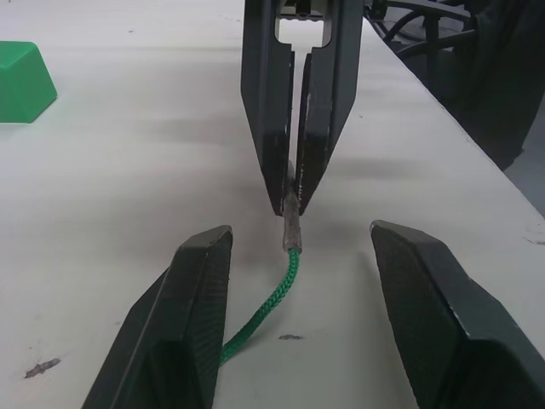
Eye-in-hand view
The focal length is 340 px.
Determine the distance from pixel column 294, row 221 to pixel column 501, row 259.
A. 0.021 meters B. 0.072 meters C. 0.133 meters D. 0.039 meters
B
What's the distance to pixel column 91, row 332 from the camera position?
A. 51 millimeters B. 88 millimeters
B
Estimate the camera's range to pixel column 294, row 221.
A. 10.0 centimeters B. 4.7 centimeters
A
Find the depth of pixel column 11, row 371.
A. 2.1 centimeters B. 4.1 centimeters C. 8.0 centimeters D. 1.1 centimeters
C
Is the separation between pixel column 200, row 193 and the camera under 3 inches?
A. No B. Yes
A
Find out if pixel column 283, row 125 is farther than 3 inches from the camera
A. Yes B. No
A
